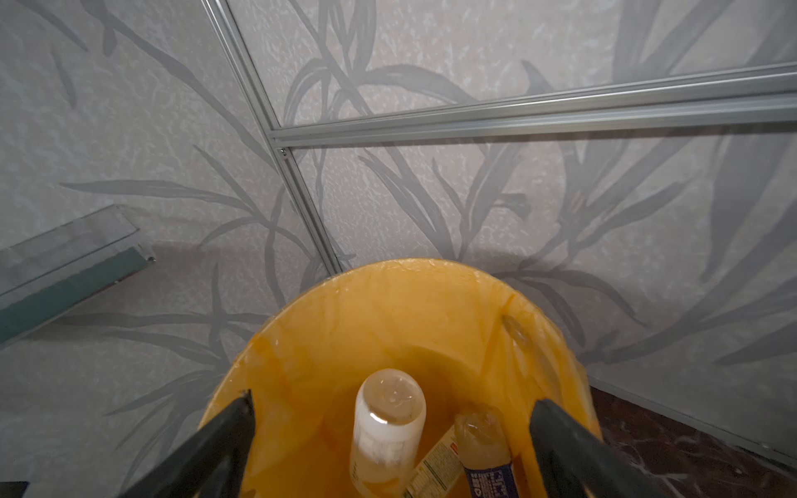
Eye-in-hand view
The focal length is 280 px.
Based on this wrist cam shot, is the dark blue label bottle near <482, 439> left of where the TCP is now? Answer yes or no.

No

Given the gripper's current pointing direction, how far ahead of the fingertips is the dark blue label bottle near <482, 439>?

13.5 cm

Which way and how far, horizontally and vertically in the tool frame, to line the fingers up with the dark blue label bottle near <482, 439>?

Right 11.3 cm / down 24.1 cm

